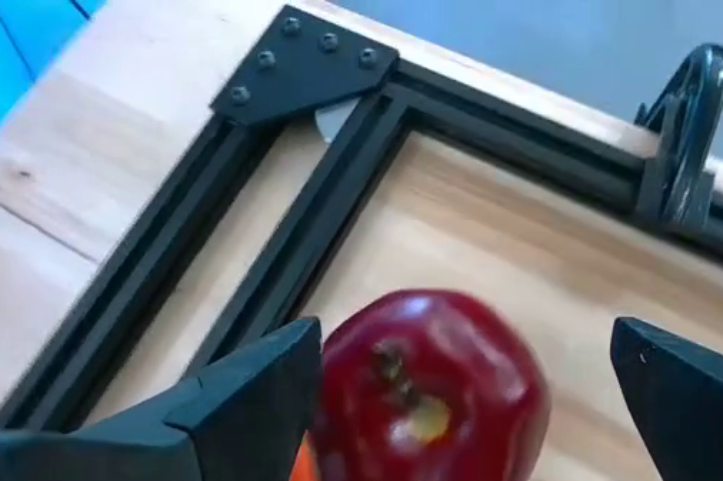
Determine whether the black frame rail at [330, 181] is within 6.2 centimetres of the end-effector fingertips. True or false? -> false
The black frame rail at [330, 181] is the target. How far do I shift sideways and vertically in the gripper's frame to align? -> 5.1 centimetres left, then 2.1 centimetres up
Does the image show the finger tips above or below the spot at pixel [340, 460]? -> above
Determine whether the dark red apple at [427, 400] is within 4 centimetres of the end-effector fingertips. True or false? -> true
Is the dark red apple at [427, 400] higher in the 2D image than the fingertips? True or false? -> false
